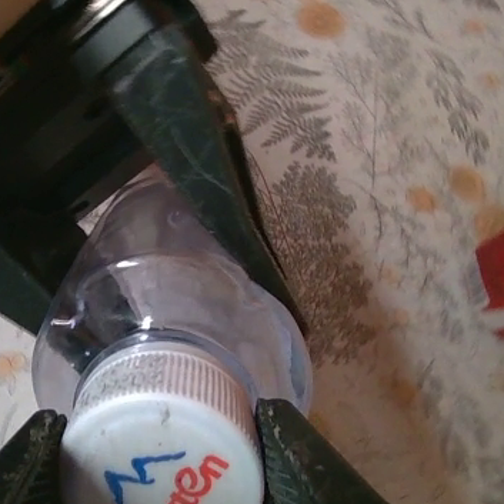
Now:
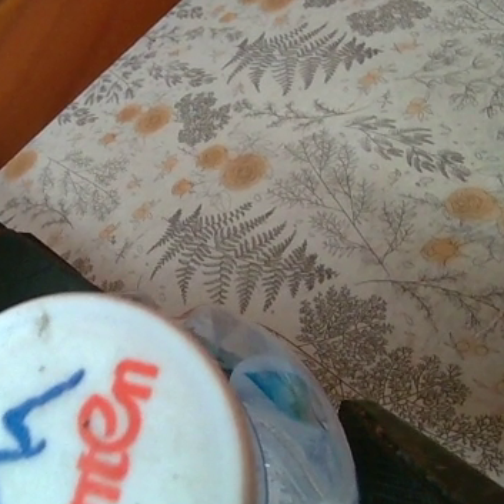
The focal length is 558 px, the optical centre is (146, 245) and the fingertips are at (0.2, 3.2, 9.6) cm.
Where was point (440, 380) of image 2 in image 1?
[353, 284]
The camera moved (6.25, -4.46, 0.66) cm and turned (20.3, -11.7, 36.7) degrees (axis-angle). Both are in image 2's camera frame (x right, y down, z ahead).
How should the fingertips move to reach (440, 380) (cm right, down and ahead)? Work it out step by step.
Same point in image 1: (353, 284)
Lens distortion: small
Without the rotation = (353, 284) rotated by (-20.3, 11.7, -36.7) degrees = (548, 298)
Disparity in x = 548 − 440 = 108 px
Pixels from centre = 548 − 146 = 402 px
Depth = (focal length × move right − pixels from centre × move ahead) ÷ disparity = (558 × 6.25 − 402 × 0.66) ÷ 108 = (3487.5 − 265.32) ÷ 108 = 3222.18 ÷ 108 = 29.8 cm
Right of the camera ≈ 15.9 cm
Down from the camera ≈ 7.3 cm
From the fingertips = (right, down, depth) − fingertips = (15.9, 7.3, 29.8) − (0.2, 3.2, 9.6) = (15.7, 4.1, 20.2) cm
Is that point where the fingertips would close? no
